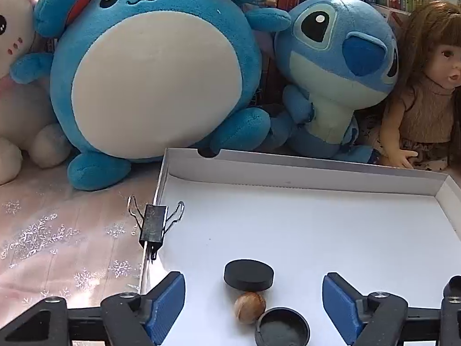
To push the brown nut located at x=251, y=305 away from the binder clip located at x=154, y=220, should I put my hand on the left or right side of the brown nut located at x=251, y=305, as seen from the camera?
left
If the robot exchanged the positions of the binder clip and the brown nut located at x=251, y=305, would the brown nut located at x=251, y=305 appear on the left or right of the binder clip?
left
